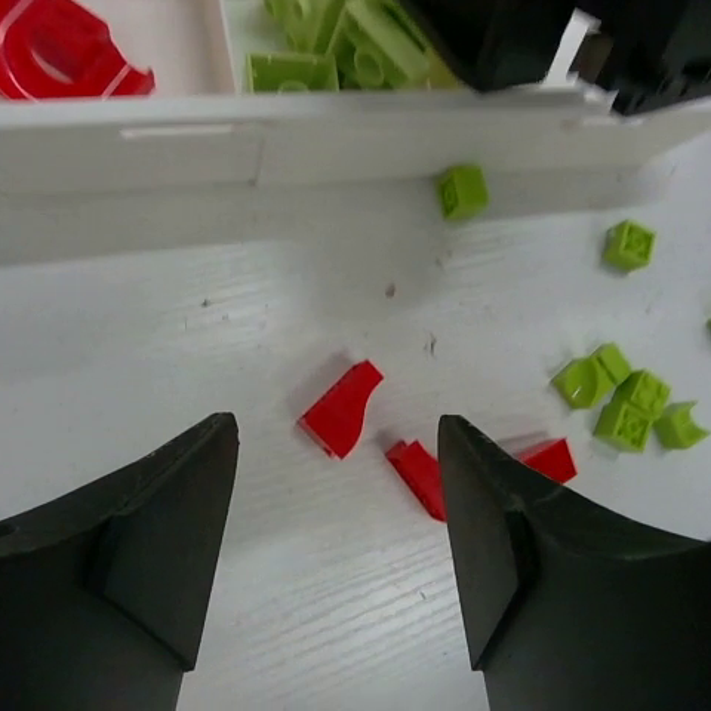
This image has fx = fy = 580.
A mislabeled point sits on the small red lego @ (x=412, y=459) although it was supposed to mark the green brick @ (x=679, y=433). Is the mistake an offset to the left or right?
left
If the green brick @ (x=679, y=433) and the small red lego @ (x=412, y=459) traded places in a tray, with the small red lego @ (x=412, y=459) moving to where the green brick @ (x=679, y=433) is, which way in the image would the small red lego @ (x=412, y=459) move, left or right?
right
